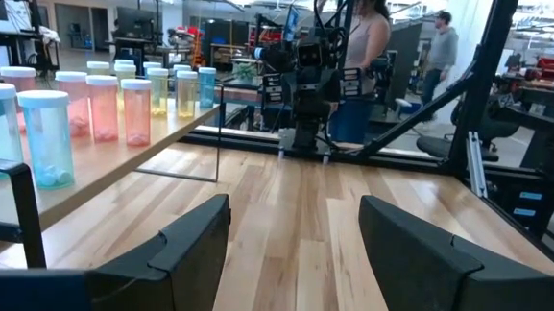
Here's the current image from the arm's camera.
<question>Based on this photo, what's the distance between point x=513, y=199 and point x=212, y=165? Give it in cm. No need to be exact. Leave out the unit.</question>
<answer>69</answer>
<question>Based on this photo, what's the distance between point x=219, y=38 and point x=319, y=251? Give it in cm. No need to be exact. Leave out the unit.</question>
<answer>453</answer>
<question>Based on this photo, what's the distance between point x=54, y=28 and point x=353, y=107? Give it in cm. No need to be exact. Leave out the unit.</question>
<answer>503</answer>
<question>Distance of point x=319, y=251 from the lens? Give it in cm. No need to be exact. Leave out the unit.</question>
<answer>41</answer>
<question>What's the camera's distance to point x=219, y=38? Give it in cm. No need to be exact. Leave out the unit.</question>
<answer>447</answer>
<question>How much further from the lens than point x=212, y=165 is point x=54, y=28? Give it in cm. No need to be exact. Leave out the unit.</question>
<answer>355</answer>
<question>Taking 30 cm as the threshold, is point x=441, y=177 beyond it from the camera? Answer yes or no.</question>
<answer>yes</answer>
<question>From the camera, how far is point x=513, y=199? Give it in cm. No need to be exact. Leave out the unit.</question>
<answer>73</answer>
